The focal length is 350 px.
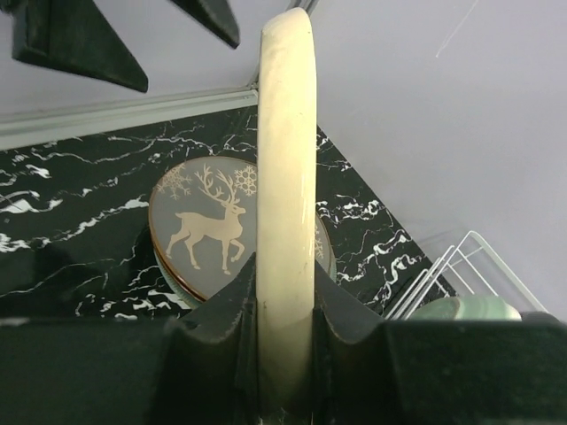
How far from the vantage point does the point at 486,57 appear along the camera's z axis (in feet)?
1.52

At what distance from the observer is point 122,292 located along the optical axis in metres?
0.35

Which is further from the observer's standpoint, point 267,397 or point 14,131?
point 14,131

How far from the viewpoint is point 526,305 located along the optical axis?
1.760 feet

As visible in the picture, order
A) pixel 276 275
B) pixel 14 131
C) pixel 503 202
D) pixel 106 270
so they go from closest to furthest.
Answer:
pixel 276 275 < pixel 106 270 < pixel 14 131 < pixel 503 202

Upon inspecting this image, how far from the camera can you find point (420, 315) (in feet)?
1.20

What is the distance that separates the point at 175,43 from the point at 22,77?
0.672ft

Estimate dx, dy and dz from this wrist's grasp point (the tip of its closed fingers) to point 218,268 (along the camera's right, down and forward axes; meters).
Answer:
(-0.067, 0.033, 0.197)

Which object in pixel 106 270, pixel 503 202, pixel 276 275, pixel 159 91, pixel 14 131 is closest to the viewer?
pixel 276 275

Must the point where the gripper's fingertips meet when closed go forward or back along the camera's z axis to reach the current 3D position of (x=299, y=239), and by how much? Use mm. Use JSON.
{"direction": "back", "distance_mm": 61}

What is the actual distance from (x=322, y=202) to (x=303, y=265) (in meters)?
0.48

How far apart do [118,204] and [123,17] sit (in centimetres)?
23.9

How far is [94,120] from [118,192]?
0.13m

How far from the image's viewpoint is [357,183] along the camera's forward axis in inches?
25.44

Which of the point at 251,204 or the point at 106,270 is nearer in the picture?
the point at 106,270

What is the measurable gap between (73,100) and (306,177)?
0.51 meters

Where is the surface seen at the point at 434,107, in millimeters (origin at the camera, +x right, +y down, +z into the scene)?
(227, -168, 531)

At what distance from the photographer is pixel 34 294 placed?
308mm

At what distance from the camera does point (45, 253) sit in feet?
1.08

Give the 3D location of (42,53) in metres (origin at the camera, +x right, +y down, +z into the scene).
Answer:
(-0.145, -0.097, 0.203)

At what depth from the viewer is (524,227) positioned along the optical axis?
0.51m

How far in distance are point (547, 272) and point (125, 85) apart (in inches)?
23.37

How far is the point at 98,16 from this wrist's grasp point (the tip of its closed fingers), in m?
0.21

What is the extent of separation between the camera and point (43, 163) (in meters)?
0.38

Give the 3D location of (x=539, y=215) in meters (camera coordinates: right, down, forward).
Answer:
(0.360, -0.001, 0.489)

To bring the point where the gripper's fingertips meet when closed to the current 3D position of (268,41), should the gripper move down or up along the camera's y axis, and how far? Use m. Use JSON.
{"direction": "up", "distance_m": 0.069}

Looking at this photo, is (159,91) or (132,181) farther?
(159,91)
